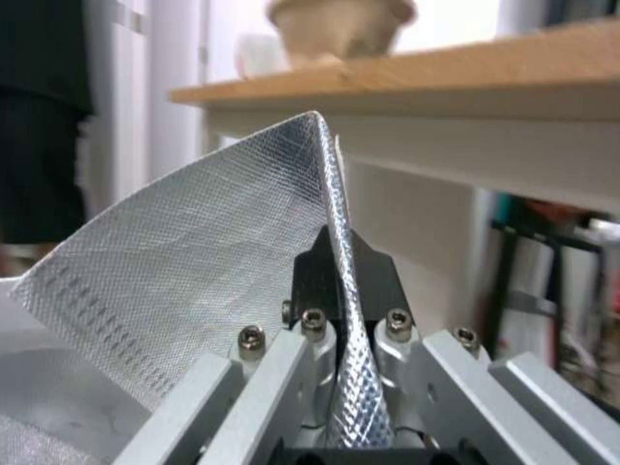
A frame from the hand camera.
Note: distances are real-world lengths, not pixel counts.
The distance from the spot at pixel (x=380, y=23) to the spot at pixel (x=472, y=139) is 14 cm.
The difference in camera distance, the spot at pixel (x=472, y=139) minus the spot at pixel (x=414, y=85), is 5 cm.
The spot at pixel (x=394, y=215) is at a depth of 106 cm.
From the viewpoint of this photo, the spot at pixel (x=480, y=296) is 104 cm away.
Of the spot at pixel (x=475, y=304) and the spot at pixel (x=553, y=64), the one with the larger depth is the spot at pixel (x=475, y=304).
